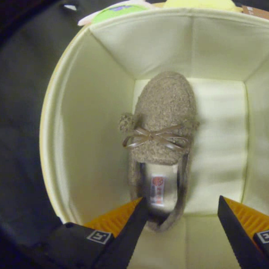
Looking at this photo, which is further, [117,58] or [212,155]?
[212,155]

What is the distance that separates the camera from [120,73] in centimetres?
20.1

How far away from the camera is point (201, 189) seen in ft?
0.670

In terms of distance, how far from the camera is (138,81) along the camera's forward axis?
245mm

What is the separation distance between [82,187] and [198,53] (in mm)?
212

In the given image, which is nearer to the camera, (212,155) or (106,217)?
(106,217)

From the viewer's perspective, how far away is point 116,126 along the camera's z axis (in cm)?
20.1

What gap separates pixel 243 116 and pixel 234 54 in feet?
0.401

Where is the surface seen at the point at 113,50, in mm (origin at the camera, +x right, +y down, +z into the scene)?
(-39, -120, 159)

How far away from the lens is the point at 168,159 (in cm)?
13.7

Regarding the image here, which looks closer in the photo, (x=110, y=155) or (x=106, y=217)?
(x=106, y=217)

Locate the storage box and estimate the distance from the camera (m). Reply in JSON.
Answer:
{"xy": [95, 113], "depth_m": 0.162}

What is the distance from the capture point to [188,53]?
0.479ft

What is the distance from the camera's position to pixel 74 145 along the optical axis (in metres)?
0.132

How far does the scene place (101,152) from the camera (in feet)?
0.560

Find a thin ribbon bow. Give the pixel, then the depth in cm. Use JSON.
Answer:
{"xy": [155, 136], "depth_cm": 14.5}

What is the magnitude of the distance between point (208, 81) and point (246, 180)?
0.203 m

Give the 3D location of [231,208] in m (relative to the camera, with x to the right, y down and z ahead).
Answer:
(0.076, 0.074, 0.089)

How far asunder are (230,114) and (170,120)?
124 millimetres
